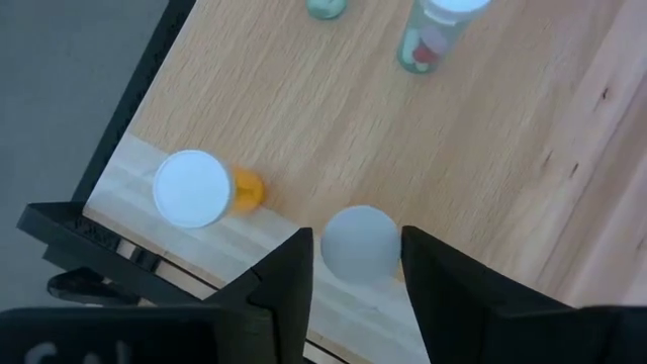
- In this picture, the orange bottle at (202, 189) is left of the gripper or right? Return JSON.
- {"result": "left"}
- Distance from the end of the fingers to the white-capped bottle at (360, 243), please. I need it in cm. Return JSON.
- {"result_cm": 0.9}
